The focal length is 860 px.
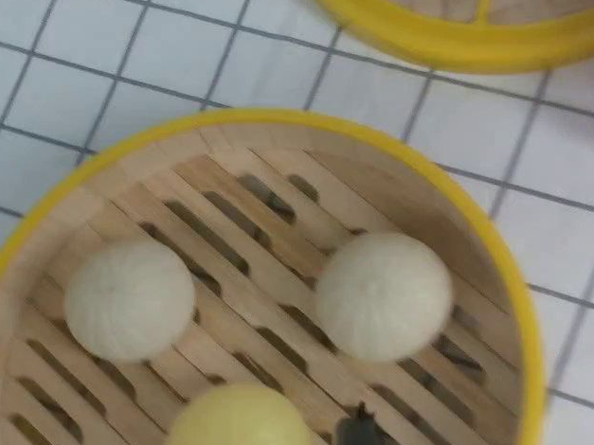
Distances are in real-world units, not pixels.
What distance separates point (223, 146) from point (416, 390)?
126mm

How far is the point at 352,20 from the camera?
38.5 centimetres

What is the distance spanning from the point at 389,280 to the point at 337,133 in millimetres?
59

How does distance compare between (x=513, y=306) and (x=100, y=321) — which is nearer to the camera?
(x=513, y=306)

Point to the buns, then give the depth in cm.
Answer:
[131, 299], 31.8 cm

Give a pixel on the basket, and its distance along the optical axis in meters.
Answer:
(521, 372), 0.314 meters

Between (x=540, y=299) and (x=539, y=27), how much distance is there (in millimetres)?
113

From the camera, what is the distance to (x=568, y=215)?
1.205 ft

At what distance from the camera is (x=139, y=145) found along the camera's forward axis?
0.332m

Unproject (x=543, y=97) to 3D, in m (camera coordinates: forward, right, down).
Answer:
(0.380, 0.105, -0.054)

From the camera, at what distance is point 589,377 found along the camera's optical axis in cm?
35.2

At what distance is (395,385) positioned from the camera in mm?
334

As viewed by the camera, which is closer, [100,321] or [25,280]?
[100,321]

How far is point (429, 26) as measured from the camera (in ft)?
1.230

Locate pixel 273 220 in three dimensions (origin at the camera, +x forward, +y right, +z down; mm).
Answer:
(356, -10, -1)

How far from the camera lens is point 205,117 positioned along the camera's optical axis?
33.4 centimetres

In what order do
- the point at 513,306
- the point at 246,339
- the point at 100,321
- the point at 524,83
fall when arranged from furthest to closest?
1. the point at 524,83
2. the point at 246,339
3. the point at 100,321
4. the point at 513,306

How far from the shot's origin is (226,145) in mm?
358

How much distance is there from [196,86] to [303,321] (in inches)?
5.05
